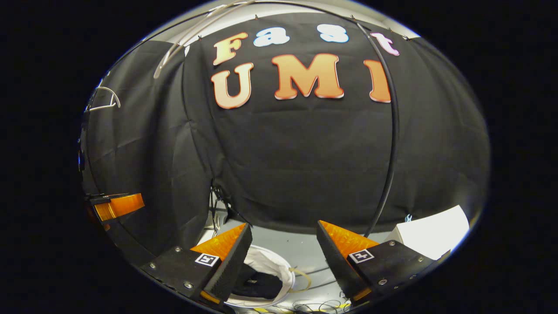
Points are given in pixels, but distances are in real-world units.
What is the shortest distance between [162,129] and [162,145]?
5.11 inches

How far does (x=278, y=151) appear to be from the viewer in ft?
2.763

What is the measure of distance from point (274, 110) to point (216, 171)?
0.726 metres

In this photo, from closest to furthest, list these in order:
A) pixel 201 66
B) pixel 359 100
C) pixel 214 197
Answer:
pixel 359 100
pixel 201 66
pixel 214 197

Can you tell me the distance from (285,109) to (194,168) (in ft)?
2.818

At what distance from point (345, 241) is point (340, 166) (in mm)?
755

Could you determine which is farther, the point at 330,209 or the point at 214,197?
the point at 214,197

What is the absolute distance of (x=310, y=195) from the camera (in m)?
0.917

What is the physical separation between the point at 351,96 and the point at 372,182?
0.611 metres

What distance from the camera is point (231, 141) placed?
2.955 feet

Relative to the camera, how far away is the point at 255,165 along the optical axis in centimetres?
92.9

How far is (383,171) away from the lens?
708 millimetres

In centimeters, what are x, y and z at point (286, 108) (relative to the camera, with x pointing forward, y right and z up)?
(72.2, 3.3, 32.5)

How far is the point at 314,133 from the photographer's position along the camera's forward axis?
0.740m

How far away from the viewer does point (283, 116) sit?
0.744 meters

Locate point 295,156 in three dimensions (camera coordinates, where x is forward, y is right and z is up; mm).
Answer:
(826, 93, 27)

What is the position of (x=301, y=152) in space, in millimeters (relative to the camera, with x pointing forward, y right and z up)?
(807, 124, 50)

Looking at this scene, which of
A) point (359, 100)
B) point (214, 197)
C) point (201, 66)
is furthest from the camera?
point (214, 197)

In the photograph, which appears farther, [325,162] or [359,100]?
[325,162]

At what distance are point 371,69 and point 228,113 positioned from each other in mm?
954

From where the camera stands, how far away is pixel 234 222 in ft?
4.279

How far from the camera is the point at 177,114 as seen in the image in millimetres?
822

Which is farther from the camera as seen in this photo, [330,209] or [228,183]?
[228,183]
